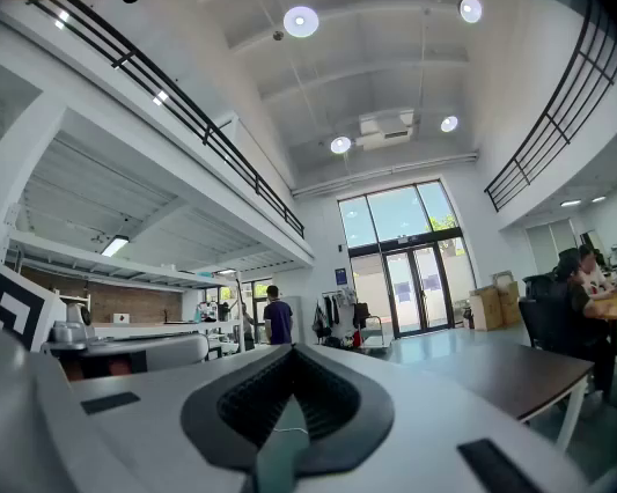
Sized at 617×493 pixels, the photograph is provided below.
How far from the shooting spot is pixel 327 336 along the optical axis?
14.022ft

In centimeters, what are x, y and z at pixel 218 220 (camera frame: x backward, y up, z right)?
(-253.4, 42.7, -142.0)

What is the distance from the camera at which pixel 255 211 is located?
2.478 m

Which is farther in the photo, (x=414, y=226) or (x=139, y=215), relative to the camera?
(x=414, y=226)

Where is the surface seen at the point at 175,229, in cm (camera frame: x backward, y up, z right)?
(-247.3, 31.2, -224.1)

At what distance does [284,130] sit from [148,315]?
25.298 ft

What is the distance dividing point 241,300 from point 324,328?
10.293ft

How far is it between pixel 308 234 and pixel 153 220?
4.268 metres

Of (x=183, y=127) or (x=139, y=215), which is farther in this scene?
(x=139, y=215)

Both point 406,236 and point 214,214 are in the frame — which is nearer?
point 214,214

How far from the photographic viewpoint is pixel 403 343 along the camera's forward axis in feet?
12.344

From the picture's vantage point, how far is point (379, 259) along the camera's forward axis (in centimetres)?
500.5

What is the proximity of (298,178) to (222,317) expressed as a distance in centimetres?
530.8

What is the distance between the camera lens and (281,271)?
5433mm

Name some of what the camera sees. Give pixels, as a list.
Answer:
- table (521,376)

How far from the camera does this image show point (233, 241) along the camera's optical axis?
3351 millimetres

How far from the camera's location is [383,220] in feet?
17.369

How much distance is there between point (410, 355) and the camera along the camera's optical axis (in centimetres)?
290.0
